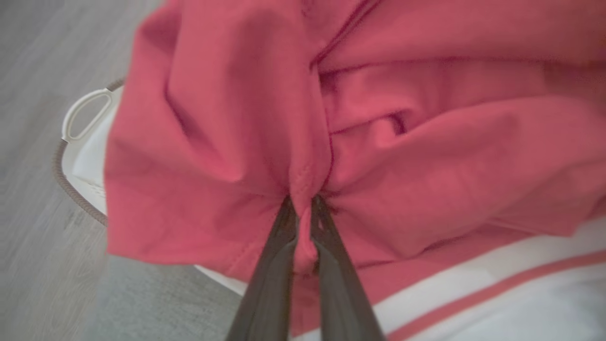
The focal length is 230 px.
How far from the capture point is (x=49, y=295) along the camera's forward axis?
0.392 m
